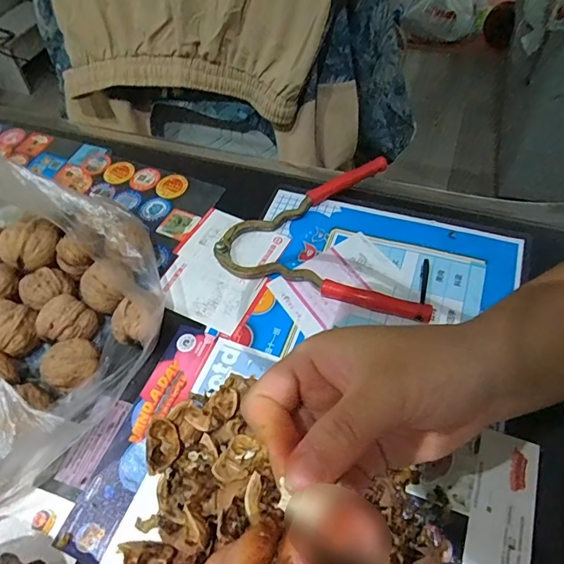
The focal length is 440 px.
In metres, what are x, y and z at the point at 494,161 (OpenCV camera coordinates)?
(0.714, -0.406, 1.470)

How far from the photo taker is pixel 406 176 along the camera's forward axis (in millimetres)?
1494

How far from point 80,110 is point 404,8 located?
6.433 feet

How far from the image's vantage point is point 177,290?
0.352m

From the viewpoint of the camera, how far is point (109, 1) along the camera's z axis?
1.965ft

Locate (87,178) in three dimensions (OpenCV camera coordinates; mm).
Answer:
(-194, -103, 440)

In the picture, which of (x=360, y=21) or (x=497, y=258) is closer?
(x=497, y=258)

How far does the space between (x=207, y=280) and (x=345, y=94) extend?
0.393 meters

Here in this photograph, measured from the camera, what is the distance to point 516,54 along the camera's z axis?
48.56 inches

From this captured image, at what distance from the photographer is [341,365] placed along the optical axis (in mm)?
175

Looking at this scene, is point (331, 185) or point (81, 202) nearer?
point (81, 202)

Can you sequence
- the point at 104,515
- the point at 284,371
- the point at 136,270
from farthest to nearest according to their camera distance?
1. the point at 136,270
2. the point at 104,515
3. the point at 284,371

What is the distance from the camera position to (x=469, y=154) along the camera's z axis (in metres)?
1.494

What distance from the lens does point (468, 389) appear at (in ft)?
0.548

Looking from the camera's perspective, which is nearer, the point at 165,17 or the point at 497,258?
the point at 497,258

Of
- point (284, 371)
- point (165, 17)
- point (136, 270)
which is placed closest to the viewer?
point (284, 371)

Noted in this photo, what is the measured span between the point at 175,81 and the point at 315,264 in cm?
42.4

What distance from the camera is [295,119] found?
2.031ft

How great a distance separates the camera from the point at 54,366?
0.935ft

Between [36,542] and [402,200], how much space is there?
36.3 centimetres

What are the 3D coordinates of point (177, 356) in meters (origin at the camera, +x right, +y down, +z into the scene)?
(-0.076, 0.054, 0.320)

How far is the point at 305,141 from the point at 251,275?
0.363m

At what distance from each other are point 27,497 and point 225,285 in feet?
0.617
